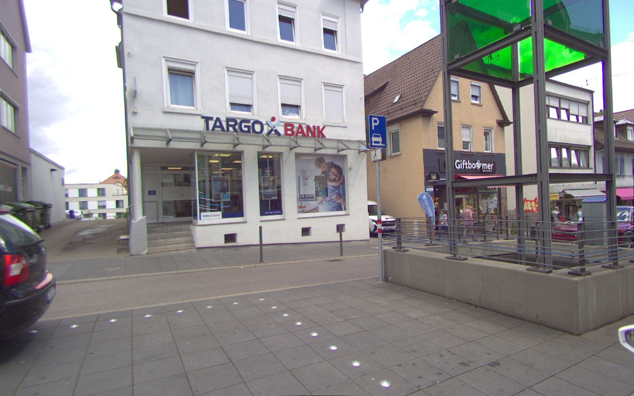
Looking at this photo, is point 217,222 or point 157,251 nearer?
point 157,251

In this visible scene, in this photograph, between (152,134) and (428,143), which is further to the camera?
(428,143)

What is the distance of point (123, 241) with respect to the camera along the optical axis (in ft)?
37.7

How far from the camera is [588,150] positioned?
86.9ft

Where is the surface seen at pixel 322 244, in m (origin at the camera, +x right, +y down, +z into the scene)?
(0.12, 1.70, 13.21)

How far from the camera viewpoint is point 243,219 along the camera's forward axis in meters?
12.0

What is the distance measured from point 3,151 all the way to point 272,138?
12.8 meters

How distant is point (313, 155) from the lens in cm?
1372

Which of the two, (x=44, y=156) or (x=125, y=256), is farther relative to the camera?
(x=44, y=156)

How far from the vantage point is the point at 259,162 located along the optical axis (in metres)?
15.2

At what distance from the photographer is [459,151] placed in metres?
18.3

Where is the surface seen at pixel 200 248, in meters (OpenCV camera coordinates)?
(-4.11, 1.61, 11.27)

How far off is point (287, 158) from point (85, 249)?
7.39 metres

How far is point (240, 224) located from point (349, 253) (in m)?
4.17

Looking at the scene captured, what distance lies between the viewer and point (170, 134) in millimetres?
10591

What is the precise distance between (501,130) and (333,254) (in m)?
20.8

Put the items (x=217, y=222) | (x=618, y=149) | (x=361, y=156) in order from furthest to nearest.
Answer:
(x=618, y=149), (x=361, y=156), (x=217, y=222)

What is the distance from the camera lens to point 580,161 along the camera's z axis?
26.8m

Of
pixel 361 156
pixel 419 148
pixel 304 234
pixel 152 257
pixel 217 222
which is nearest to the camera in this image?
pixel 152 257

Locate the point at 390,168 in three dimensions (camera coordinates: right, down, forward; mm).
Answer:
(4111, -1756, 18827)

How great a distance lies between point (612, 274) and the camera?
4.29 meters

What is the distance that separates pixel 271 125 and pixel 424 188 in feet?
29.2

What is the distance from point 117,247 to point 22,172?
12124 millimetres
